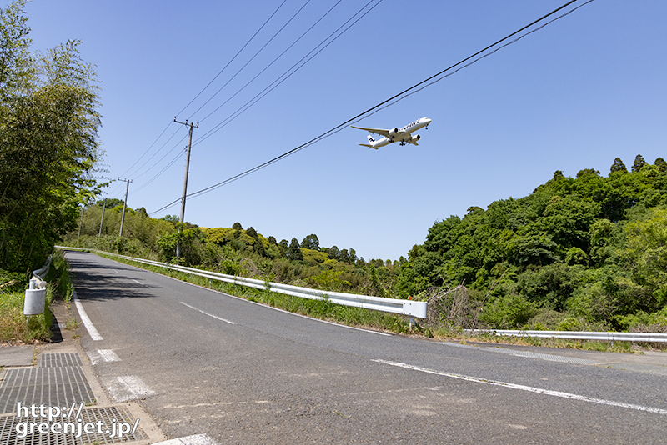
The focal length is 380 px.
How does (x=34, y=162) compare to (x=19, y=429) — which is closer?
(x=19, y=429)

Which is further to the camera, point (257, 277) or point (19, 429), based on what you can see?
point (257, 277)

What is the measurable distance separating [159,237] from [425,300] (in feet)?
78.4

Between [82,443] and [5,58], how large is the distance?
12.7 meters

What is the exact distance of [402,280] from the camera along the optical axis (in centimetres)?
6944

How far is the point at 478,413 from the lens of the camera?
3475mm

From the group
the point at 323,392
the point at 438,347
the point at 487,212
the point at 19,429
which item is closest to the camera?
the point at 19,429

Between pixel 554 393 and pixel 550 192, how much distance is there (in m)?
75.6

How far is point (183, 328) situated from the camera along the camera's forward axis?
26.9ft

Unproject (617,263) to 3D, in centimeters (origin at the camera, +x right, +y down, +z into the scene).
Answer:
(3071, 446, 4103)

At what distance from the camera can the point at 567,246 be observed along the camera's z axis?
178ft

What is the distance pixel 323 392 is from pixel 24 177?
11.5m

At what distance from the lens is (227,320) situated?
954cm

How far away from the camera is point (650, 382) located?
15.3ft

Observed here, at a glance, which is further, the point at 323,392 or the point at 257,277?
the point at 257,277

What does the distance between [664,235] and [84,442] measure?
133 ft

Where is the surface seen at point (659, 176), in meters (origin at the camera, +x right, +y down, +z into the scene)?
(50.16, -7.11, 58.28)

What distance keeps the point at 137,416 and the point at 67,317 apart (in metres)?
7.21

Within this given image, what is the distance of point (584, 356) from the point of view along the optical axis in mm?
6840

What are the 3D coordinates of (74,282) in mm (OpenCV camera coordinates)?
(-11209, 2617, 16422)

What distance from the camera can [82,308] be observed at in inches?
410

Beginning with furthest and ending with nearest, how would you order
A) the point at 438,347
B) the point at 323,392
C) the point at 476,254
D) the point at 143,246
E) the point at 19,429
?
the point at 476,254, the point at 143,246, the point at 438,347, the point at 323,392, the point at 19,429

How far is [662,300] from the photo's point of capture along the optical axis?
29.3m
